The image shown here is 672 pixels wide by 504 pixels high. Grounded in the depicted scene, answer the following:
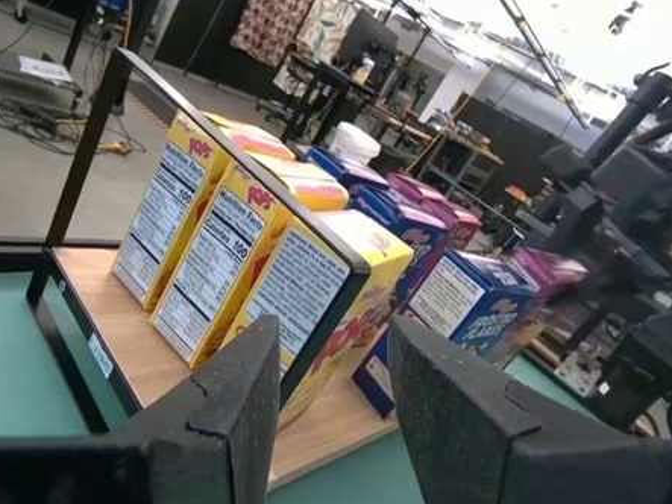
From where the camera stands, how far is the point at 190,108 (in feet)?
0.902

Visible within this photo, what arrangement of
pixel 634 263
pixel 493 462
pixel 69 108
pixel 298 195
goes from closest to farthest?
pixel 493 462 → pixel 298 195 → pixel 634 263 → pixel 69 108

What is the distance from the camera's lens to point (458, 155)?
169.81 inches

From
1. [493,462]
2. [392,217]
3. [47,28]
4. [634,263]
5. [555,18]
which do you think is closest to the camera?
[493,462]

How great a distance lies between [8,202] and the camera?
1.646m

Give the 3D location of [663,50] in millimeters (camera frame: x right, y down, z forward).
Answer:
(2365, -1461, 3762)

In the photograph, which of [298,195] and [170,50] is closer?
[298,195]

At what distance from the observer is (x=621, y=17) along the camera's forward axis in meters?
3.796

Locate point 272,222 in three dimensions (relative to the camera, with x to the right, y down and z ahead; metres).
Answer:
(-0.033, -0.015, 0.247)

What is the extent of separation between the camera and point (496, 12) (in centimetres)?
395.2

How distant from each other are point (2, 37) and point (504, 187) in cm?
376.8

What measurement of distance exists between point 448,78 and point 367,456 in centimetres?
422.6

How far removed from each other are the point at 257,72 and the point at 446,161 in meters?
1.913

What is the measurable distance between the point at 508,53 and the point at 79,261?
169.44 inches

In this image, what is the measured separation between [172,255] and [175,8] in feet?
14.754

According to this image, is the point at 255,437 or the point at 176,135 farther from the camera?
the point at 176,135

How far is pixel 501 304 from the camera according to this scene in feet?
1.177

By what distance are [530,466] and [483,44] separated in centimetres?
448.6

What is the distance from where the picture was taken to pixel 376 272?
24.5 centimetres

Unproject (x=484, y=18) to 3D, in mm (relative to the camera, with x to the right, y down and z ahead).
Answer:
(1168, -1848, 3992)

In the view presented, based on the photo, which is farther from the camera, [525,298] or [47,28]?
[47,28]

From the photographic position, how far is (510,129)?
13.386 feet

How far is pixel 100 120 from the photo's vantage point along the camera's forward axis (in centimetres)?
28.5
